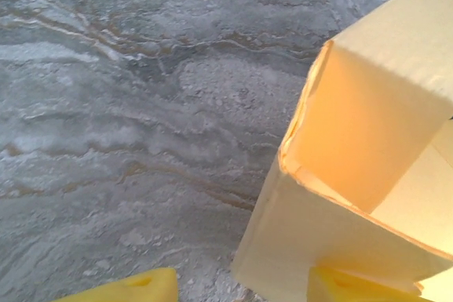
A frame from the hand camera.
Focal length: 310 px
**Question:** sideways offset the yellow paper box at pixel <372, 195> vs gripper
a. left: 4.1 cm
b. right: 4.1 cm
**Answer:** b.

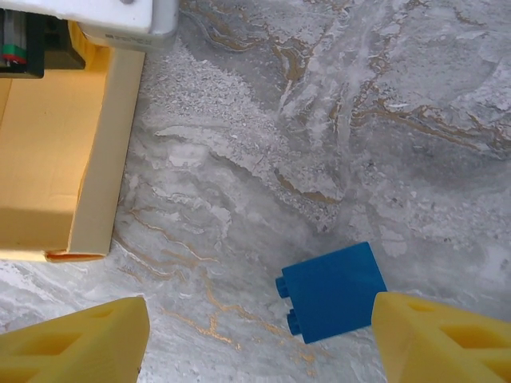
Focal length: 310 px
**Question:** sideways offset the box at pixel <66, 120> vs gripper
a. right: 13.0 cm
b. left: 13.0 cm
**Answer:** b.

